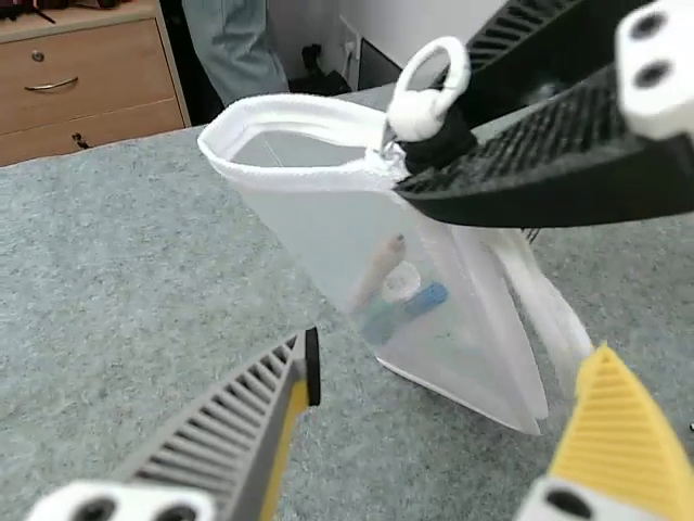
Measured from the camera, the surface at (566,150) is 9.3 cm away.
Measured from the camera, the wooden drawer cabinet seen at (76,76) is 109.7 cm away.
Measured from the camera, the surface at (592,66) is 12.0 cm away.
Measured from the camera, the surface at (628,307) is 39.0 cm away.
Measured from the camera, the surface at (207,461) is 8.3 cm away.
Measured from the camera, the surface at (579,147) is 9.1 cm away.
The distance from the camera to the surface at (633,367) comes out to 35.6 cm.
